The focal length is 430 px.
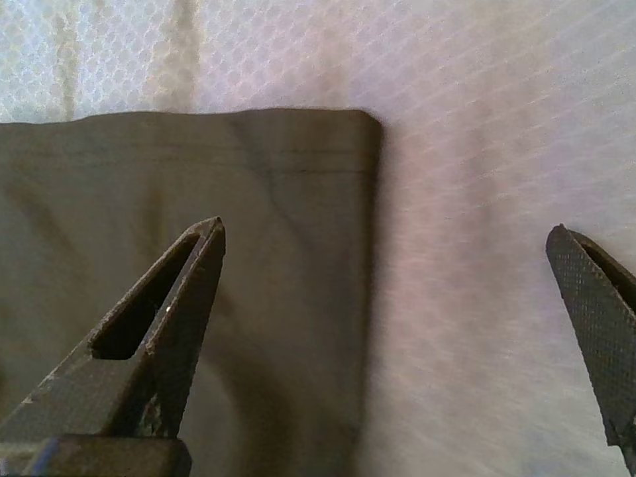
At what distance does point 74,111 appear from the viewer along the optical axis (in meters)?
0.198

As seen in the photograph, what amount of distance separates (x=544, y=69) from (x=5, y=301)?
0.748ft

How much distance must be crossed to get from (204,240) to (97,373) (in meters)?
0.039

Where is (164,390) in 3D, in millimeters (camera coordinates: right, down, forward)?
(-28, 28, 79)

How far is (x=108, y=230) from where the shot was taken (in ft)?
0.577

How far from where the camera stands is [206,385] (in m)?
0.150

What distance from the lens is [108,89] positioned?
19.1 cm

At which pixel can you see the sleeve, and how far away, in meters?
[175, 179], 0.165 meters

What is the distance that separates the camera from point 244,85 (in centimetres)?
16.2

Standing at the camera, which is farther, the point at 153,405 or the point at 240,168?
the point at 240,168

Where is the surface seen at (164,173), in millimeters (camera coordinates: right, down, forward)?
(-58, -24, 167)

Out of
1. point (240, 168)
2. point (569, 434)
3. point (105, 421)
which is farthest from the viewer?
point (240, 168)

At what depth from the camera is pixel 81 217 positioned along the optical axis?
0.599ft

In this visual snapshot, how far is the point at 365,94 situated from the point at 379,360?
0.087 meters

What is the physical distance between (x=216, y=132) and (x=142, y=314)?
9.0 centimetres

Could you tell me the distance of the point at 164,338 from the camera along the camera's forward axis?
3.12 inches

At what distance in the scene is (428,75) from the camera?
0.134 m

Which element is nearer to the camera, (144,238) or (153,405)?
(153,405)
